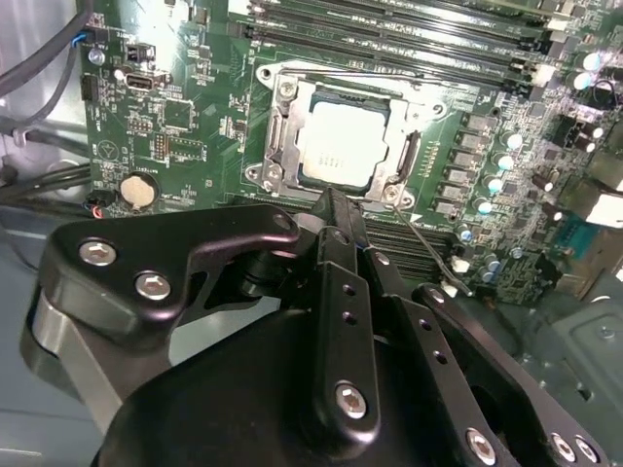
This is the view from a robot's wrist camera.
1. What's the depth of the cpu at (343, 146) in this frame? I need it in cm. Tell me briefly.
From the lens, the cpu at (343, 146) is about 21.5 cm away.
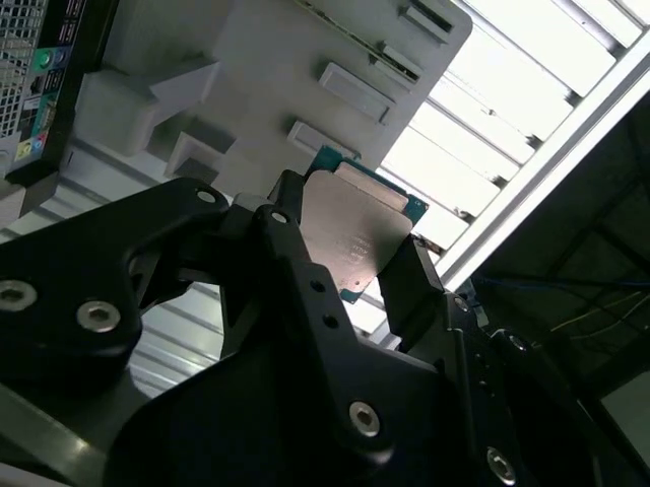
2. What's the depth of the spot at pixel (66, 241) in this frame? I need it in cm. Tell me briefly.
From the lens, the spot at pixel (66, 241) is about 7.1 cm away.
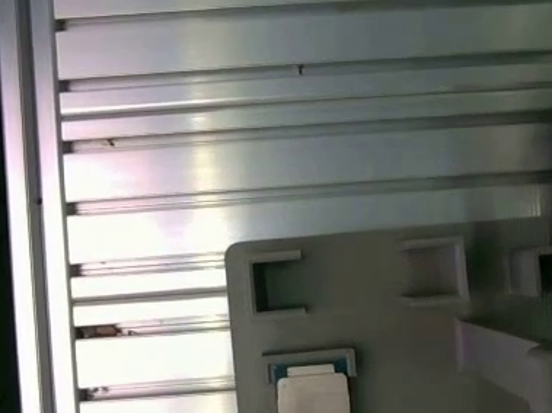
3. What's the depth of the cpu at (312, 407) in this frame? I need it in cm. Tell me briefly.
From the lens, the cpu at (312, 407) is about 33.7 cm away.
